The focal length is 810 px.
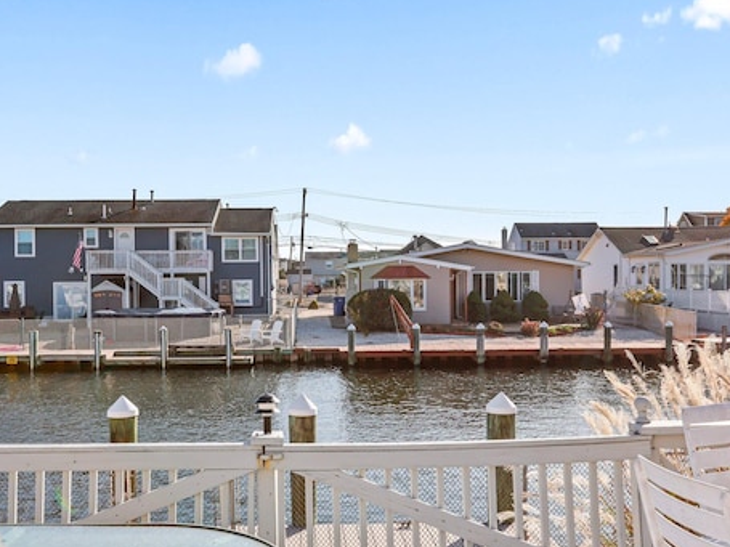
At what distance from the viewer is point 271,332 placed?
25295mm

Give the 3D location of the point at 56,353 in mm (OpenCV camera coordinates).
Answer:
(-9381, 2444, 24167)

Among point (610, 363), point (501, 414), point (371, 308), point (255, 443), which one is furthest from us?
point (371, 308)

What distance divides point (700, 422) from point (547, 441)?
2.36 feet

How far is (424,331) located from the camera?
3085cm

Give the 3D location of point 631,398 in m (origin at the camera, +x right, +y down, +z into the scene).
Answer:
(1.71, 0.81, 5.30)

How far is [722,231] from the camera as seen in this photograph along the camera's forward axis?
138 feet

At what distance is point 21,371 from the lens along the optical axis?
919 inches

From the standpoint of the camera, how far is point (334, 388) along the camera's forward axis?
2077 centimetres

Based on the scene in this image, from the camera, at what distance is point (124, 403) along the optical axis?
560 centimetres

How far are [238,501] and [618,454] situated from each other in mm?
6327

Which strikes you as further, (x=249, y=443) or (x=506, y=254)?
(x=506, y=254)

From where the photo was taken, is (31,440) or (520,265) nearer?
(31,440)

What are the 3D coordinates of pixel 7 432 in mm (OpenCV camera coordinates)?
(-7113, 3160, 15707)

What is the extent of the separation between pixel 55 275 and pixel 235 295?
27.2 feet

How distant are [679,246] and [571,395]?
1772cm

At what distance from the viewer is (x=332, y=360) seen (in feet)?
80.5

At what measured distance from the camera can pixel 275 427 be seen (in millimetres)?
15356

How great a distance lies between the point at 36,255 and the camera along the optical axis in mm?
36367

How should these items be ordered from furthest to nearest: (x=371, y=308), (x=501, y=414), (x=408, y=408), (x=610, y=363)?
(x=371, y=308)
(x=610, y=363)
(x=408, y=408)
(x=501, y=414)

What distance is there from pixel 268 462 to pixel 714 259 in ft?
111

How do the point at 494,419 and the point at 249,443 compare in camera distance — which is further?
the point at 494,419

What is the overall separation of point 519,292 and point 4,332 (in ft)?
67.8
